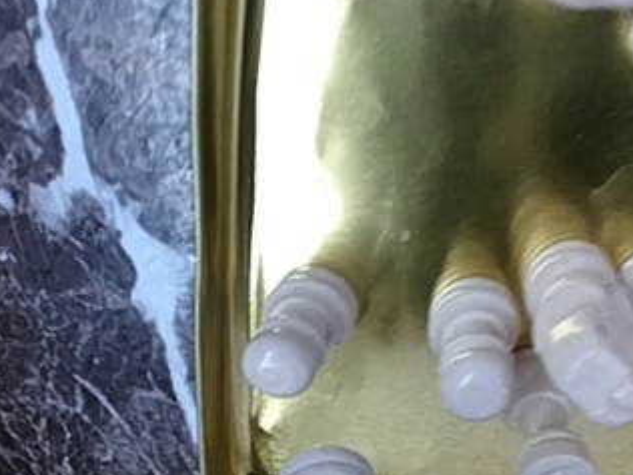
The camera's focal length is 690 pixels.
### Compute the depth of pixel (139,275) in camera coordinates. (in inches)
5 inches.

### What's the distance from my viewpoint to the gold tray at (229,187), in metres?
0.12 metres.

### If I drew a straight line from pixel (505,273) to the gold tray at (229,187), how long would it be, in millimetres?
51 millimetres.

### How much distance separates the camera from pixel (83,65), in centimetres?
12 centimetres.

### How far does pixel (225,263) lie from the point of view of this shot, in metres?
0.12 metres.

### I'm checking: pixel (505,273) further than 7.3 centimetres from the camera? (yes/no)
Yes.

